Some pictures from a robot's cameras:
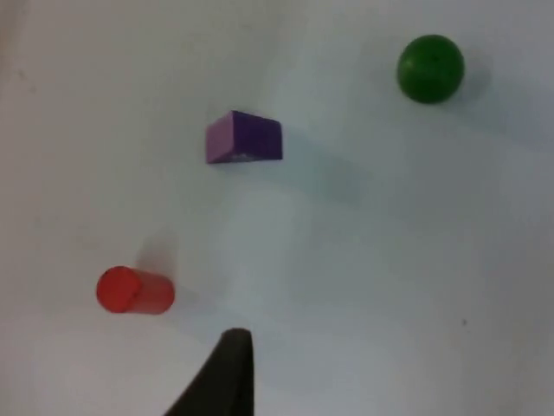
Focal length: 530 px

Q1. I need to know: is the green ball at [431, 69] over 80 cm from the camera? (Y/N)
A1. N

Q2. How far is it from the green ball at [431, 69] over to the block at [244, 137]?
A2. 13.1 cm

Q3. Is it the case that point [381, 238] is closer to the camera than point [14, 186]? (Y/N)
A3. Y

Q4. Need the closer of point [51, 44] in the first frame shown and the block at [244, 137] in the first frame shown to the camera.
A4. The block at [244, 137] in the first frame shown

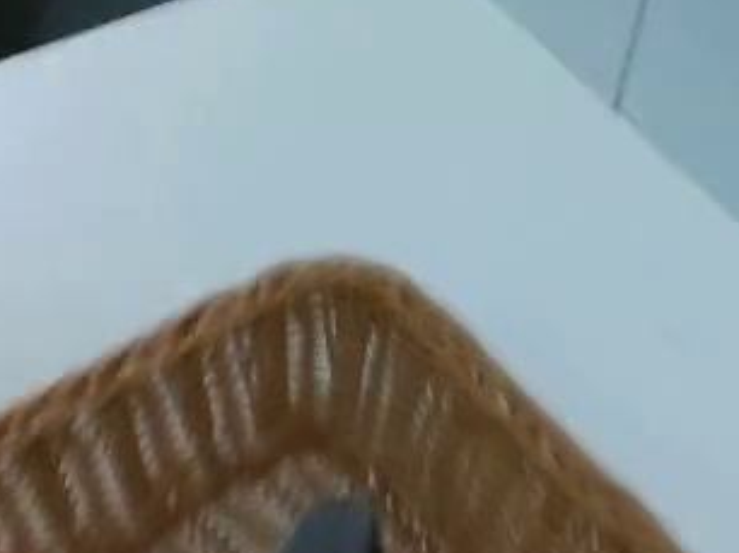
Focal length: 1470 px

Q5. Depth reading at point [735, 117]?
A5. 79.1 cm

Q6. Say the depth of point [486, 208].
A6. 79.5 cm

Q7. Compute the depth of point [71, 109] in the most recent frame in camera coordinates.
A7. 82.2 cm

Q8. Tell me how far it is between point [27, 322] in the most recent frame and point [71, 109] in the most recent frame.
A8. 14.9 cm

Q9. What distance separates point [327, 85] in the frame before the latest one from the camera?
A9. 39.3 cm

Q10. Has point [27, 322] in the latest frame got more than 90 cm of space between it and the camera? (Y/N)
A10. N

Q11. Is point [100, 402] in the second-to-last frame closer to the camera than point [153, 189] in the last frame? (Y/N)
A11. Y

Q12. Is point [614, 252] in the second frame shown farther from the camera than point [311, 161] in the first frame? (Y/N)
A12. Y

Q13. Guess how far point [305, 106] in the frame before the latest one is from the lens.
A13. 39.3 cm

